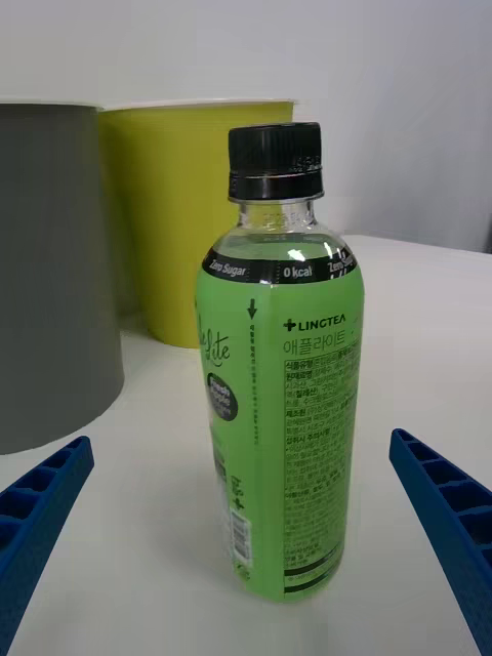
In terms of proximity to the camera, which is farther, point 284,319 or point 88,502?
point 88,502

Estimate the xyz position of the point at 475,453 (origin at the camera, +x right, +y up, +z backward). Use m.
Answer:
(0.156, -0.084, -0.271)

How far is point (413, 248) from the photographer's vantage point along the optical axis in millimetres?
738

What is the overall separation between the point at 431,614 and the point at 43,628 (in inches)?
7.10

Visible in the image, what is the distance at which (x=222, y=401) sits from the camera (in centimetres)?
15.1

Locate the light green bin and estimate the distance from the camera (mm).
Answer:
[196, 216], 361 mm

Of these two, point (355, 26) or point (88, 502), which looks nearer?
point (88, 502)

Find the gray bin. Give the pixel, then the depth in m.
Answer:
(52, 278), 0.262 m

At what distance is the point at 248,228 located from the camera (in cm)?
13.4

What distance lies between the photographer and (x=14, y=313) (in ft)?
0.83

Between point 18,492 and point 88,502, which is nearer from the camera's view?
point 18,492

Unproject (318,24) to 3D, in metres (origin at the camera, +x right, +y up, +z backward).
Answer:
(0.109, 0.455, -0.593)

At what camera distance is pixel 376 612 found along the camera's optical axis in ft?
0.60

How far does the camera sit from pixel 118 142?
0.35m

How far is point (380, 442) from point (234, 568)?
0.14 meters

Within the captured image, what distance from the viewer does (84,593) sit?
0.661 feet

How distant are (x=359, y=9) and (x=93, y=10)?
1.489ft

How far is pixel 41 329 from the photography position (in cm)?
26.8

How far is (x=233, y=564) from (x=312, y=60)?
67.3 centimetres
